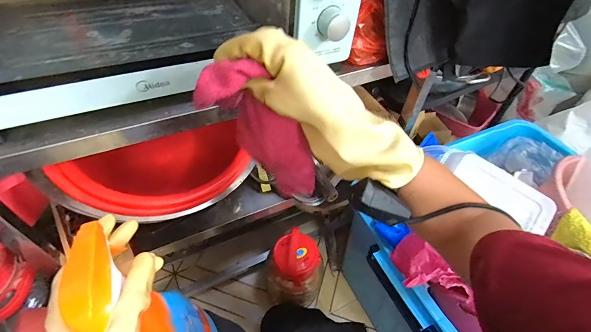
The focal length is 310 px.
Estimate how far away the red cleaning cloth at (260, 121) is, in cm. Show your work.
Edge pixels: (200, 73), (314, 187)
Actual size ≈ 19.4 cm
Size in pixels = √((314 - 200)² + (187 - 73)²) = 161 px
Depth = focal length · actual size / size in pixels = 310 · 19.4 / 161 = 37.4 cm
